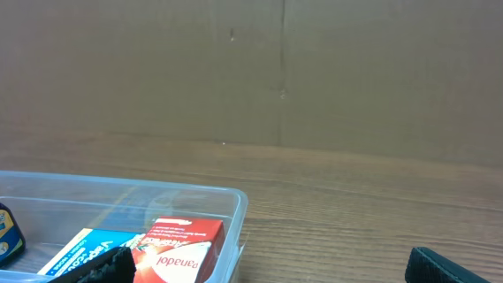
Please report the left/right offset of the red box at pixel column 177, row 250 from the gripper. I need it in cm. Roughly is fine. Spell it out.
left eight centimetres
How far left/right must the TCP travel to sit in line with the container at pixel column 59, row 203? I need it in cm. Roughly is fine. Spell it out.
left twenty-four centimetres
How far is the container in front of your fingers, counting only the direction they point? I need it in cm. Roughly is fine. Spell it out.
twenty centimetres
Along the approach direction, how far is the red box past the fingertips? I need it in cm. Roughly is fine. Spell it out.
twelve centimetres
